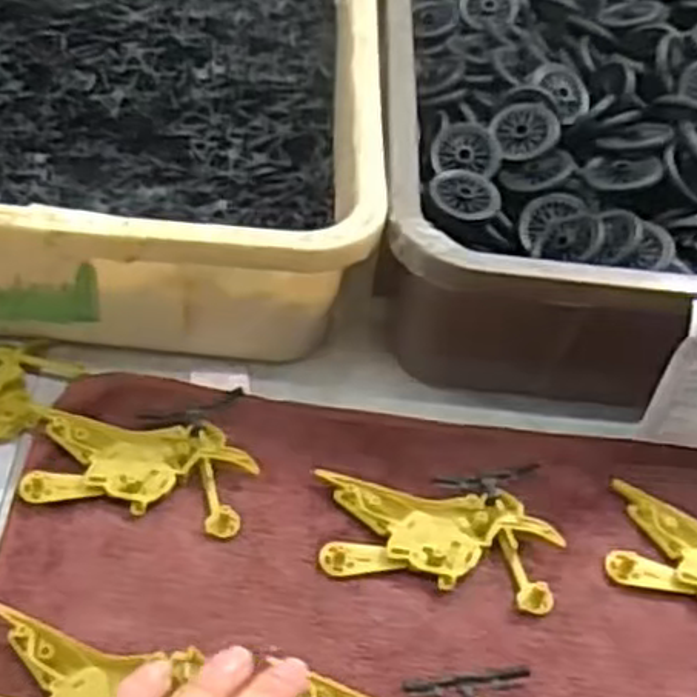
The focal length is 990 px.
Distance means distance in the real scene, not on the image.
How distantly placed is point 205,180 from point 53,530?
227 millimetres

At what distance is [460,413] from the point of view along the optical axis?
20.20 inches

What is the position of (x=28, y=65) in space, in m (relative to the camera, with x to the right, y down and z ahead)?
(-0.188, -0.166, 0.565)

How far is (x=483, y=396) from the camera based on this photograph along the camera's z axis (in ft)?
1.700

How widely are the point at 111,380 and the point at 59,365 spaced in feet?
0.117

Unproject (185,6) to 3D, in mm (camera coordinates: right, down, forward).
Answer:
(-103, -213, 612)

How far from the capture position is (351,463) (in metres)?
0.459

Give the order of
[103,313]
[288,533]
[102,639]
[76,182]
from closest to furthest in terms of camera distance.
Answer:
[102,639]
[288,533]
[103,313]
[76,182]

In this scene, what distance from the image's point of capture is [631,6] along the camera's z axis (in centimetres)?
62.9

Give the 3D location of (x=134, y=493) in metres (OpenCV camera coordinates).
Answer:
(-0.095, 0.064, 0.429)

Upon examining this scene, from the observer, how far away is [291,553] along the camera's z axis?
429mm

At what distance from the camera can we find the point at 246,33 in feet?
2.016

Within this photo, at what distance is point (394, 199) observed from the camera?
45.6 cm

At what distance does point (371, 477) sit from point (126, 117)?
26.9 centimetres

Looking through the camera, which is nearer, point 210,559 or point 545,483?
point 210,559

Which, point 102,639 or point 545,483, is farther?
point 545,483

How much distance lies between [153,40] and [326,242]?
23.8 cm

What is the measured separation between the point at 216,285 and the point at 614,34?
0.999ft

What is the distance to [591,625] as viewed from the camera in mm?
428

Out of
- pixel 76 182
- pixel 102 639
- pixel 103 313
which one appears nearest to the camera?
pixel 102 639

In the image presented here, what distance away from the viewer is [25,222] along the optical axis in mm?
414

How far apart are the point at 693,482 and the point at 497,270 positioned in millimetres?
144
